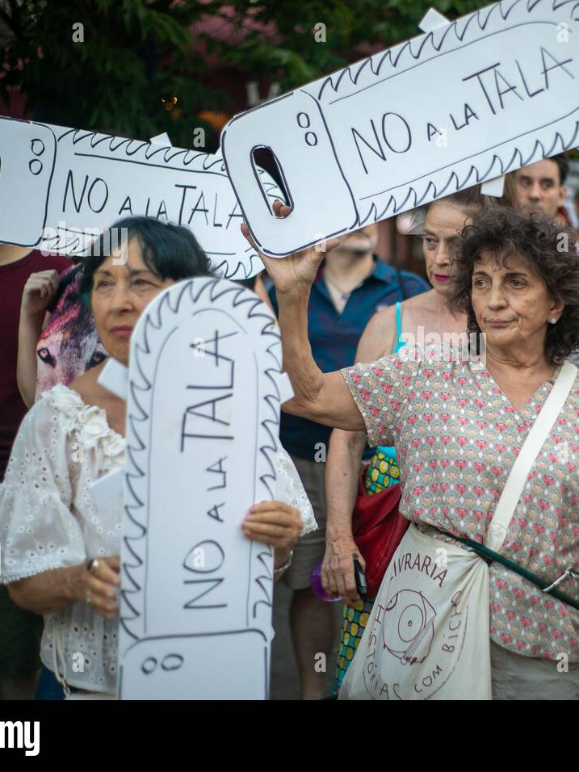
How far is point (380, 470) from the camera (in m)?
3.428
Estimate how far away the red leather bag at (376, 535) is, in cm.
327.5
